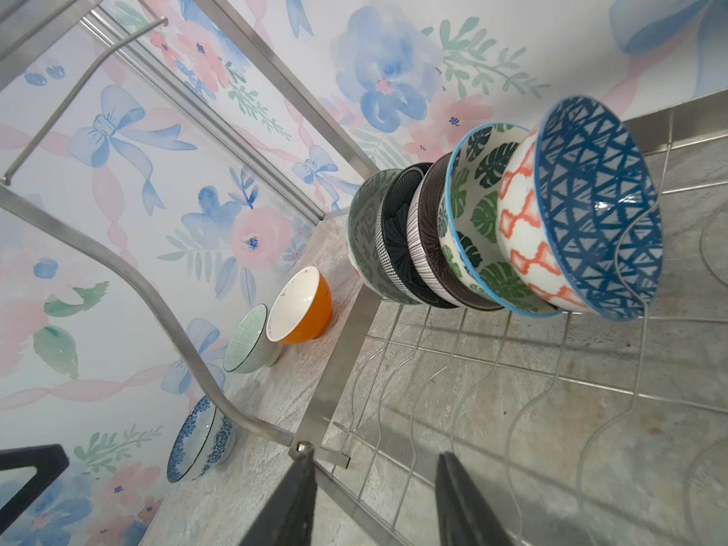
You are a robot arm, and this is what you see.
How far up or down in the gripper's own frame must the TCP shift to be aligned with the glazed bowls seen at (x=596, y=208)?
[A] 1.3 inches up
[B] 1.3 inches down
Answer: [A]
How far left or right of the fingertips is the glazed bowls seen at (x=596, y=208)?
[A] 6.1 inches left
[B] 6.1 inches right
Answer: [B]
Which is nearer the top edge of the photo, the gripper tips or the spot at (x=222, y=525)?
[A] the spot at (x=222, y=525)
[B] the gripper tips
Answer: [B]
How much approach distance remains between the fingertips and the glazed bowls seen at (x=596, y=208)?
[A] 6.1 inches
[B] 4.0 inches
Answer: [A]
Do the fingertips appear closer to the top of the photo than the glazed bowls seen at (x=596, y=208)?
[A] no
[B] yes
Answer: [A]
